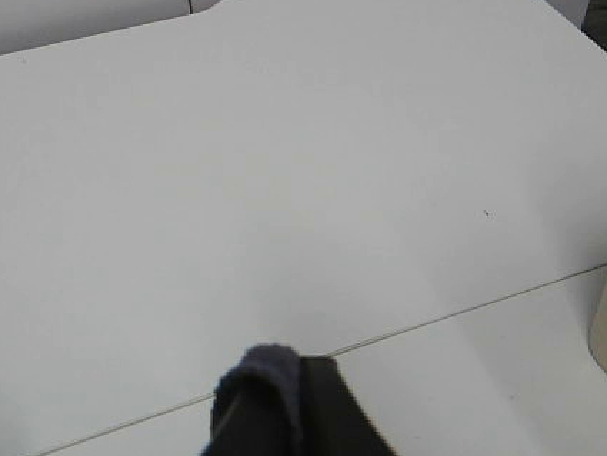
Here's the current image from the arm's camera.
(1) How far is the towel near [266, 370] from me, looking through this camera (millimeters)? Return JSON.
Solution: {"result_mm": 109}
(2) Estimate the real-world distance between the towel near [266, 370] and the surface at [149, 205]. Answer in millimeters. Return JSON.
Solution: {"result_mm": 648}
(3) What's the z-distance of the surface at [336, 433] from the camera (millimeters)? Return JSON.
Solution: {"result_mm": 91}
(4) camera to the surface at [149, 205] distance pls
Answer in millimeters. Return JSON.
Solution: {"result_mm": 736}
